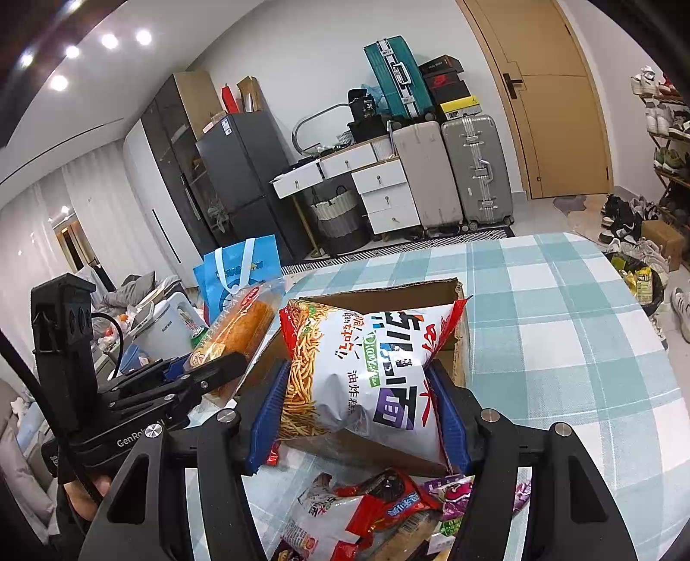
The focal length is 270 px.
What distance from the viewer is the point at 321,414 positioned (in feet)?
0.334

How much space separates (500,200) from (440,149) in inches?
23.13

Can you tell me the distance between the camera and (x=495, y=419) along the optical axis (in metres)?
0.072

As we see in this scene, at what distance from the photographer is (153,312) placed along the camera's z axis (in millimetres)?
576

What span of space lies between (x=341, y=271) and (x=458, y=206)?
1591 millimetres

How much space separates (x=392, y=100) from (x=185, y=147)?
2.462m

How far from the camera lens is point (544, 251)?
0.439 m

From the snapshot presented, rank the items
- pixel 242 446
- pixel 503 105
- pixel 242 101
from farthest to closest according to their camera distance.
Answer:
pixel 242 101 → pixel 503 105 → pixel 242 446

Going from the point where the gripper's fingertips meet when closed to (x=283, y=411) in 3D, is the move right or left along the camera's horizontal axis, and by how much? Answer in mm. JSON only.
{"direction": "left", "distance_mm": 33}

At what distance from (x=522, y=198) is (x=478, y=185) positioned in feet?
2.405

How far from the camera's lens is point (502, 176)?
1578 millimetres

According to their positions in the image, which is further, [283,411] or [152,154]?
[152,154]

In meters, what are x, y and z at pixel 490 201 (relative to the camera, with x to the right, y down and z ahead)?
(1.004, -0.731, 1.716)

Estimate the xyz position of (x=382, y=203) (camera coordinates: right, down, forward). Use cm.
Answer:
(21.3, -79.4, 211.9)

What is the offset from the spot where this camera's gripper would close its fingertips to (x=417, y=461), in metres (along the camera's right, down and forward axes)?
(0.048, 0.096, 0.053)

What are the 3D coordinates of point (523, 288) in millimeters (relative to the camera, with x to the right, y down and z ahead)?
(278, -17, 382)

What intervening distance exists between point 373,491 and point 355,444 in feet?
0.174

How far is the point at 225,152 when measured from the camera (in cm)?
222.7

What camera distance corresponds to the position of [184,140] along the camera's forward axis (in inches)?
89.28

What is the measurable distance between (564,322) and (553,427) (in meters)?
0.321

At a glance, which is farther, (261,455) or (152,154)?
(152,154)

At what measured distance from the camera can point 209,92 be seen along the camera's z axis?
7.246ft

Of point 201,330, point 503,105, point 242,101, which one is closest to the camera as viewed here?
point 201,330

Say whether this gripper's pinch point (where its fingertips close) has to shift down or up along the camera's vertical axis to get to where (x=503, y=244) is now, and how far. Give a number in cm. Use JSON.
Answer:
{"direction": "up", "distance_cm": 15.9}

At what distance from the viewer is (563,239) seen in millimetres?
442

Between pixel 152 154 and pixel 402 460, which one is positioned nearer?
pixel 402 460

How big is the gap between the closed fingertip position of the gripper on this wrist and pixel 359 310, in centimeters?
20.8
